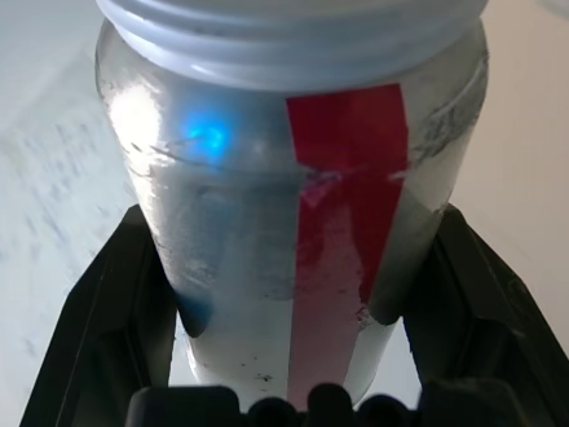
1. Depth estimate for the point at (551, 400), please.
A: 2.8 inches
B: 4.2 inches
A
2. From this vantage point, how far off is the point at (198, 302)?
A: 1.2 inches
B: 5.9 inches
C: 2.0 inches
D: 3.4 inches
D
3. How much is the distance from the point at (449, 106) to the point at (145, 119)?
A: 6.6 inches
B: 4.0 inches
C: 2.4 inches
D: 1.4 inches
D
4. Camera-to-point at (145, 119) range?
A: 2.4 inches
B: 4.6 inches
A
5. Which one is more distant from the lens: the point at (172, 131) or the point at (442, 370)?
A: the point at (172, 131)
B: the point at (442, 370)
B
